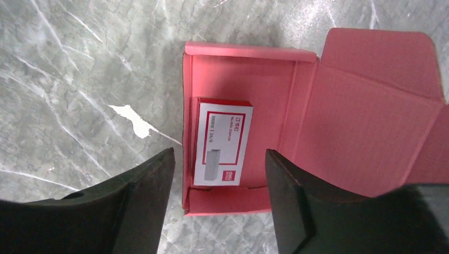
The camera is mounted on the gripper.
Relative to the camera, the box near <225, 115> sits at a depth of 6.2 in.
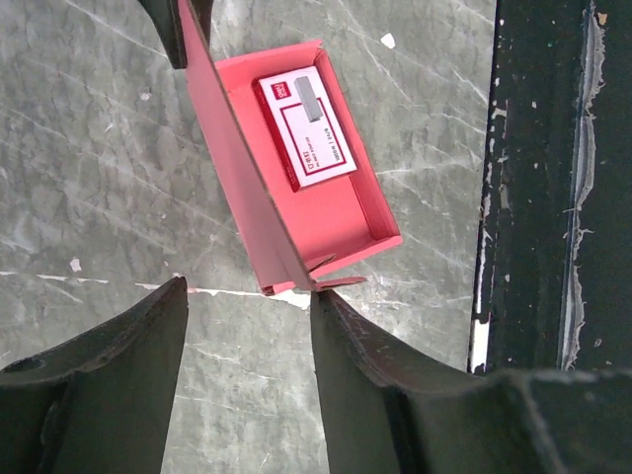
Relative to the camera, the box near <317, 158> sits at a depth of 9.9 in.
